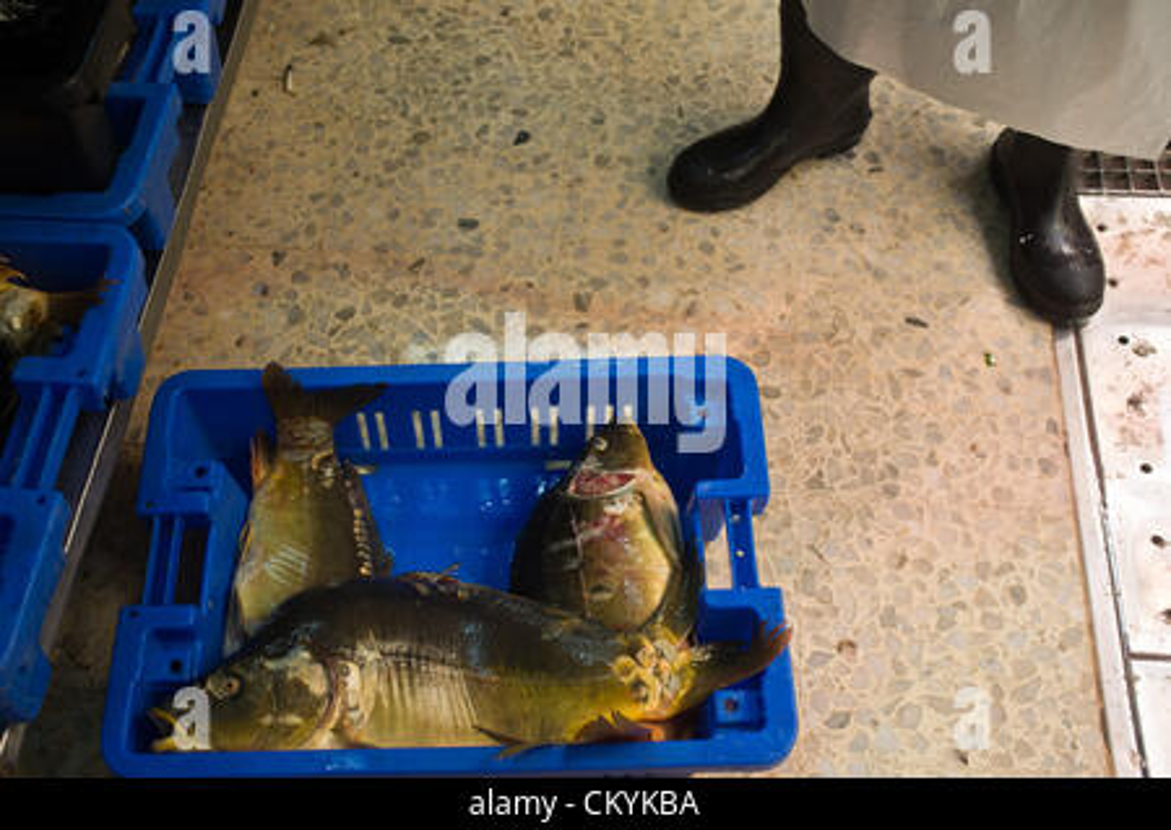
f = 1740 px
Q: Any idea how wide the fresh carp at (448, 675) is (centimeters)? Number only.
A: 14.4
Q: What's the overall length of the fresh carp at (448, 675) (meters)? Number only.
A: 0.552
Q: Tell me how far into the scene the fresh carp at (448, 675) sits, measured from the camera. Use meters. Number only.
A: 1.512
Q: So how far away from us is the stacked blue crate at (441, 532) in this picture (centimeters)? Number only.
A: 173.5
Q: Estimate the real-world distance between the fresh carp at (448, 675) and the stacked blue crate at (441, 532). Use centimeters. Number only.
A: 25.0
